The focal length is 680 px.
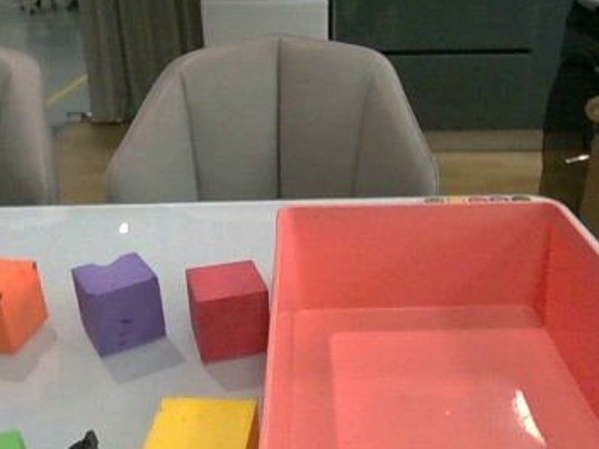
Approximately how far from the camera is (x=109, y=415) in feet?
1.653

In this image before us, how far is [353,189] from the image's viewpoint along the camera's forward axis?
3.469ft

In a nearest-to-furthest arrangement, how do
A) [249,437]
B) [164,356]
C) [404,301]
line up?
[249,437]
[164,356]
[404,301]

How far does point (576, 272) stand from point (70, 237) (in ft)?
1.823

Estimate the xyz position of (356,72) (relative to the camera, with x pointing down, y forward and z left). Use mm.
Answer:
(-224, 1035, -84)

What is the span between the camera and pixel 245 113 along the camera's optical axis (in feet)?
3.493

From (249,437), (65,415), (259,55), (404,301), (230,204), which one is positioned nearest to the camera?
(249,437)

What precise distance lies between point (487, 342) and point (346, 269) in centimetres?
14.0

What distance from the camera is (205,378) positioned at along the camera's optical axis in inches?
21.41

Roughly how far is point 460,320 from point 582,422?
0.154 meters

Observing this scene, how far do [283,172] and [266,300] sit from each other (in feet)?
1.843

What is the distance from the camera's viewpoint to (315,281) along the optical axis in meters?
0.624

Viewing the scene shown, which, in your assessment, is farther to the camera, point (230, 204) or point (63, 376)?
point (230, 204)

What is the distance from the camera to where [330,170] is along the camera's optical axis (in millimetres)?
1064

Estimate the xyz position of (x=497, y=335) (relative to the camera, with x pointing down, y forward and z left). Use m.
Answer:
(0.098, 0.588, -0.174)

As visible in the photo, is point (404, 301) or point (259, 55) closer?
point (404, 301)

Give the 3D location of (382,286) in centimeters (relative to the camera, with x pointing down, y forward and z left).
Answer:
(5.8, 62.7, -7.6)

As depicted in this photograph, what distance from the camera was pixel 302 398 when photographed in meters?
0.517

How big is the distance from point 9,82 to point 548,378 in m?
0.879

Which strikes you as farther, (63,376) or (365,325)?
(365,325)

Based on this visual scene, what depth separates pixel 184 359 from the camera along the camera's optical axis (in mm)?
569

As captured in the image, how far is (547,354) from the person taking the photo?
561mm

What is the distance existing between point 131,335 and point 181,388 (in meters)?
0.075
